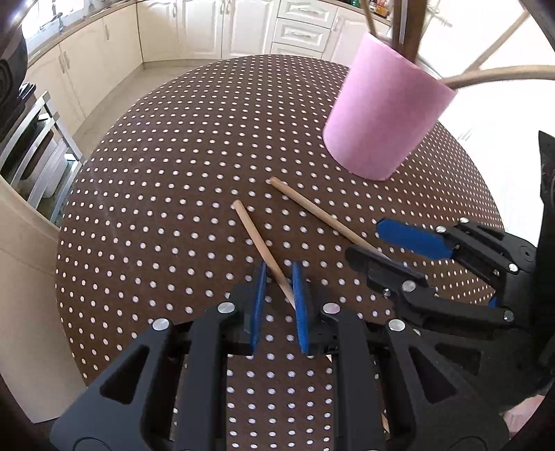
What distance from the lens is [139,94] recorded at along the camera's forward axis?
112.5 cm

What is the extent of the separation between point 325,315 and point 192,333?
0.157 feet

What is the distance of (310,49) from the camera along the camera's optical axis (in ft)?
3.948

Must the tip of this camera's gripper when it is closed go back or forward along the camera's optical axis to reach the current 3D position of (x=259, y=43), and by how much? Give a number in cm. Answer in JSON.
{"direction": "forward", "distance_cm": 106.4}

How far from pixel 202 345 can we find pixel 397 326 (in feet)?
0.219

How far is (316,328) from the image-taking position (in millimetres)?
69

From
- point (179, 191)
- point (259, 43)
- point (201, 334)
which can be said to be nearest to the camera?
point (201, 334)

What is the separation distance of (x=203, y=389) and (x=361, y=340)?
49 millimetres

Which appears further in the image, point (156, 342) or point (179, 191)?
point (179, 191)

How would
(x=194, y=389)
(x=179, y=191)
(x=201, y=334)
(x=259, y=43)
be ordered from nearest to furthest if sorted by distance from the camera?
(x=194, y=389) → (x=201, y=334) → (x=179, y=191) → (x=259, y=43)

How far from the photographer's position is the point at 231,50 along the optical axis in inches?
49.06

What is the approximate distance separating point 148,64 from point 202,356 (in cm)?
215.2

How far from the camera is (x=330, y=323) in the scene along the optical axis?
70mm

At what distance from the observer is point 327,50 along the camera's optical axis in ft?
3.891

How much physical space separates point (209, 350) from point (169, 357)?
0.015 meters

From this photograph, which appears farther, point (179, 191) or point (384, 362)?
point (179, 191)

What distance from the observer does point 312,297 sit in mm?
86

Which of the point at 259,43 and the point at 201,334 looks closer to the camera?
the point at 201,334

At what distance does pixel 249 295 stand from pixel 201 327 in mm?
29

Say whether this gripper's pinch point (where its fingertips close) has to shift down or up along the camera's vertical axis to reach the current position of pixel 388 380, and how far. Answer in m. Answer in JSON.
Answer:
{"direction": "down", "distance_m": 0.017}

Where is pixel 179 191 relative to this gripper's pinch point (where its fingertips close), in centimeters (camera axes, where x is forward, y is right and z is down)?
(0.7, -6.9, -5.1)

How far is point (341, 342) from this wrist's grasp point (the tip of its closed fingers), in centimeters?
7.7

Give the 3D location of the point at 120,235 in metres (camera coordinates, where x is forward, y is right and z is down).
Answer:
(0.117, -0.109, 0.014)

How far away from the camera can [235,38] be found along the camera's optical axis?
1.152 metres

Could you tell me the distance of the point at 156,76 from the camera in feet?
4.105

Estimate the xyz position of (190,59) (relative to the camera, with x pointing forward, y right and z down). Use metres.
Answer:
(1.302, -0.721, -1.253)

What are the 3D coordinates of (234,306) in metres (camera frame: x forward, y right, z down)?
(0.076, -0.017, 0.035)
